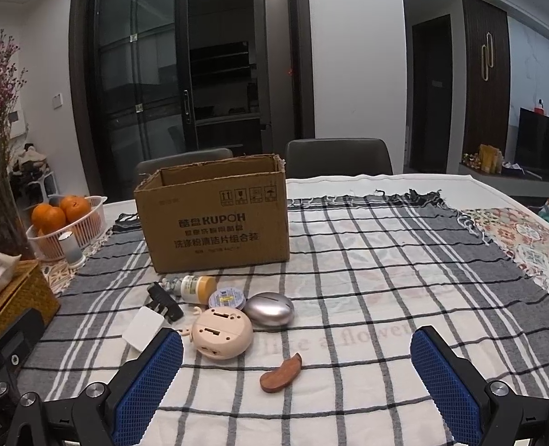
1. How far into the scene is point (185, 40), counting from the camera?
It's about 138.3 centimeters away.
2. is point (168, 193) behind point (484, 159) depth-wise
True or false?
False
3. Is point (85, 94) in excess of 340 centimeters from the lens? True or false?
False
